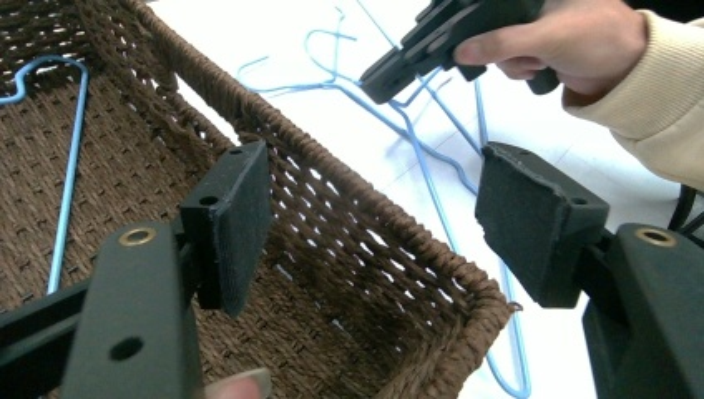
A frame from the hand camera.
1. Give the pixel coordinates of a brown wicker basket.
349,216
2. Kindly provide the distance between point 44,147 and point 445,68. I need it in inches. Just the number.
11.9
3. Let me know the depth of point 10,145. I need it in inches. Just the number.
10.5
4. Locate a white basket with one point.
not in this picture
